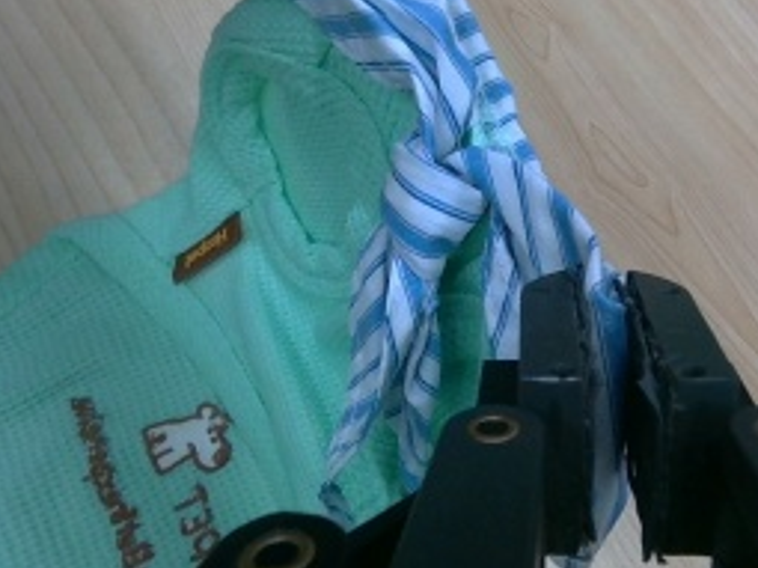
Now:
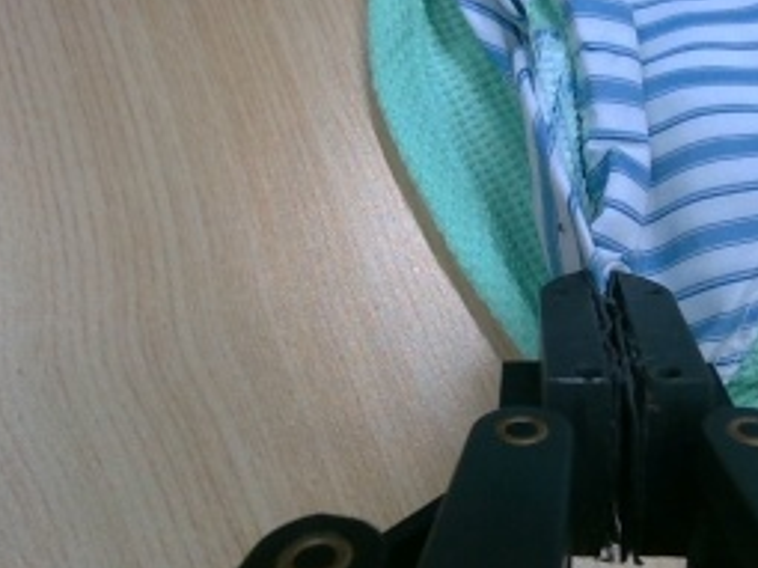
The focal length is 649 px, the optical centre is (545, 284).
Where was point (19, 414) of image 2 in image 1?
out of view
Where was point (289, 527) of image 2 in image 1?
on the gripper
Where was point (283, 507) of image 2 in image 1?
out of view
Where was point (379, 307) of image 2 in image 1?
out of view
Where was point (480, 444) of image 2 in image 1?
on the gripper
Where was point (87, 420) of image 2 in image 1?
out of view
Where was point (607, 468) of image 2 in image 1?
on the gripper
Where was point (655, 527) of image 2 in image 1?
on the gripper
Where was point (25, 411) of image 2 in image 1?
out of view
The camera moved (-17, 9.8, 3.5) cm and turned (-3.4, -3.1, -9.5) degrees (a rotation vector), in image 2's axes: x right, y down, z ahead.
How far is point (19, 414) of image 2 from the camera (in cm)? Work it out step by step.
Same point in image 1: out of view, so can't triangulate
Depth by eye ≈ 10.2 cm
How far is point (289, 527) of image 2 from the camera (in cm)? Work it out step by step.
Same point in image 1: it moves with the camera, so can't triangulate
Depth by eye ≈ 6.0 cm
